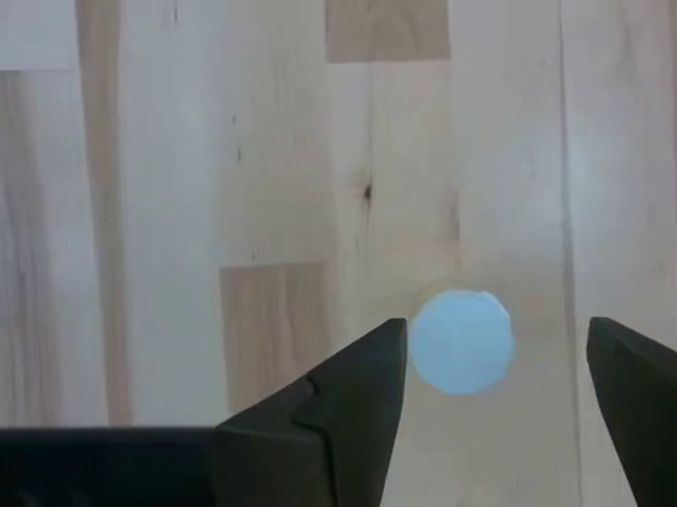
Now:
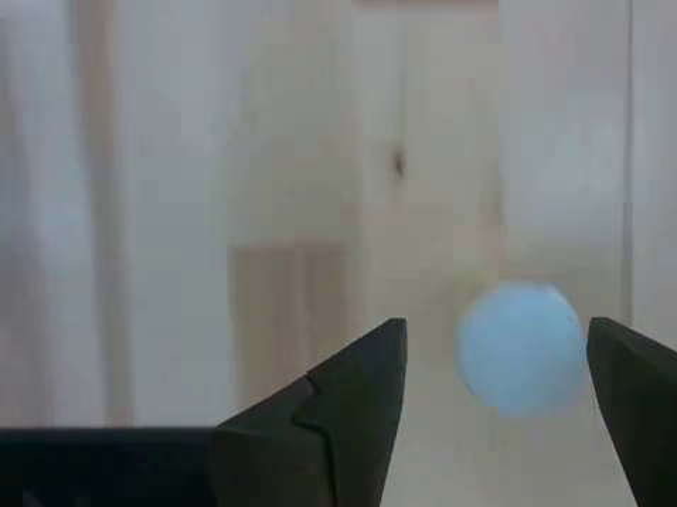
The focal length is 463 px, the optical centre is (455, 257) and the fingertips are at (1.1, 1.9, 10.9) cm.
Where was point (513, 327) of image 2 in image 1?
[457, 322]
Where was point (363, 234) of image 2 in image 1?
[337, 253]
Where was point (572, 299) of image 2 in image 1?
[508, 303]
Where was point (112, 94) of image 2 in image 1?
[118, 137]
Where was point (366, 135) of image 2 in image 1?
[338, 169]
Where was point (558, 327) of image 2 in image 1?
[496, 326]
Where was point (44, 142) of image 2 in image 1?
[56, 179]
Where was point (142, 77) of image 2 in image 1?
[144, 121]
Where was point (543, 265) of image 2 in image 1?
[495, 277]
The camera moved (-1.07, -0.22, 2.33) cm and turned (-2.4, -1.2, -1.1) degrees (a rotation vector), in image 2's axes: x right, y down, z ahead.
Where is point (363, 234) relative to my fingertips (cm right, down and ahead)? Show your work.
Match in image 1: (337, 253)
Lens distortion: small
Without the rotation = (337, 253) rotated by (2.4, 1.2, 1.1) degrees = (347, 231)
Parallax in x = 347 − 363 = -16 px
Pixels from centre = 347 − 455 = -108 px
Depth = (focal length × move right − pixels from centre × move ahead) ÷ parallax = (463 × (-1.07) − (-108) × 2.33) ÷ (-16) = (-495.41 − (-251.64)) ÷ (-16) = -243.77 ÷ (-16) = 15.2 cm
Right of the camera = (x − centre x) × depth ÷ focal length = (363 − 455) × 15.2 ÷ 463 = -3.0 cm
Down from the camera = (y − centre y) × depth ÷ focal length = (234 − 257) × 15.2 ÷ 463 = -0.8 cm
From the fingertips = (right, down, depth) − fingertips = (-3.0, -0.8, 15.2) − (1.1, 1.9, 10.9) = (-4.1, -2.7, 4.3) cm
Between the fingers? no
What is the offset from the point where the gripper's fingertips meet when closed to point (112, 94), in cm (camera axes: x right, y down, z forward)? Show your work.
Match in image 1: (118, 137)
Lens distortion: small
Without the rotation = (118, 137) rotated by (2.4, 1.2, 1.1) degrees = (131, 112)
Parallax in x = 131 − 112 = 19 px
Pixels from centre = 131 − 455 = -324 px
Depth = (focal length × move right − pixels from centre × move ahead) ÷ parallax = (463 × (-1.07) − (-324) × 2.33) ÷ 19 = (-495.41 − (-754.92)) ÷ 19 = 259.51 ÷ 19 = 13.7 cm
Right of the camera ≈ -10.3 cm
Down from the camera ≈ -4.9 cm
From the fingertips = (right, down, depth) − fingertips = (-10.3, -4.9, 13.7) − (1.1, 1.9, 10.9) = (-11.4, -6.8, 2.8) cm
Between the fingers? no
